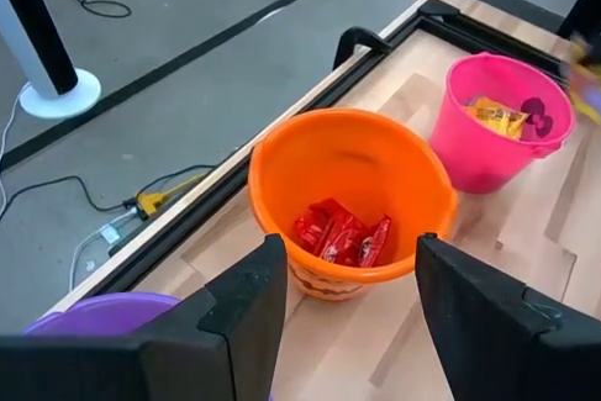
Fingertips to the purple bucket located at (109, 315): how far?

I estimate 8.3 in.

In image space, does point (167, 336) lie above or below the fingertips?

Point (167, 336) appears below the fingertips in the picture.

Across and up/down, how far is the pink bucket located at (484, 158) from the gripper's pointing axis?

It's 6.9 in to the right and 2.8 in down in the gripper's frame.

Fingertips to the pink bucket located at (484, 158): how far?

I estimate 15.0 in.

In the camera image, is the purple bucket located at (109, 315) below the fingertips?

Yes.

